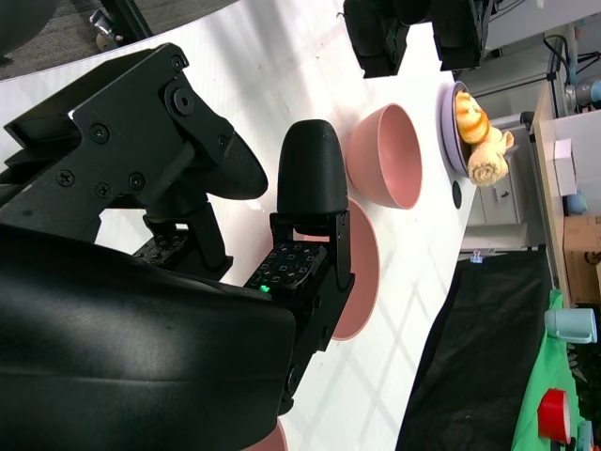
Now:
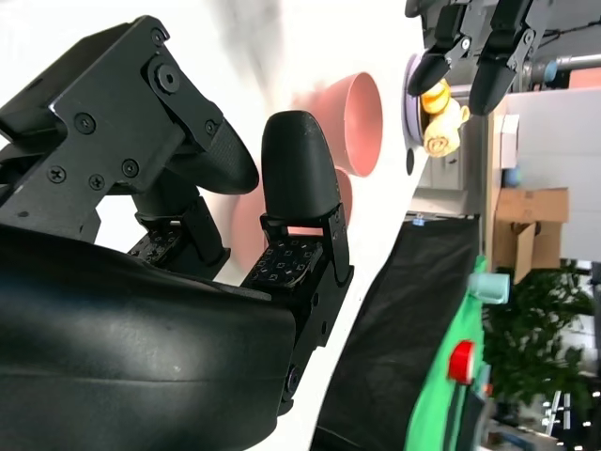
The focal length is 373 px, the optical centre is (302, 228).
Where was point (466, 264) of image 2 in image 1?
[539, 300]
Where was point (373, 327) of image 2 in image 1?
[441, 378]
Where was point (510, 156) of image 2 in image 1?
[568, 182]
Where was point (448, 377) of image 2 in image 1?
[540, 434]
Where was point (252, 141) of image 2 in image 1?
hidden
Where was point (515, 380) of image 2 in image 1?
out of view
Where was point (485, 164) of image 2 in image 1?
[542, 194]
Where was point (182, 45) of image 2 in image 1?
[209, 95]
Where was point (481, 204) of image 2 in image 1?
[544, 236]
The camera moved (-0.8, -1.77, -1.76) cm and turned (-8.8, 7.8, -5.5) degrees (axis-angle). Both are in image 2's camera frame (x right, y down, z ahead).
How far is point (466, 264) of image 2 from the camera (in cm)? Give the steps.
Same point in image 1: (539, 300)
Lens distortion: small
Without the rotation = (539, 300) rotated by (8.8, -7.8, 5.5) degrees = (465, 257)
Shift in y = 257 - 264 = -7 px, too small to triangulate
Depth by eye ~ 94.9 cm
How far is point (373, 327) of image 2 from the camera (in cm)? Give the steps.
Same point in image 1: (441, 378)
Lens distortion: small
Without the rotation = (441, 378) rotated by (8.8, -7.8, 5.5) degrees = (370, 320)
Shift in y = 320 - 327 = -7 px, too small to triangulate
Depth by eye ~ 87.4 cm
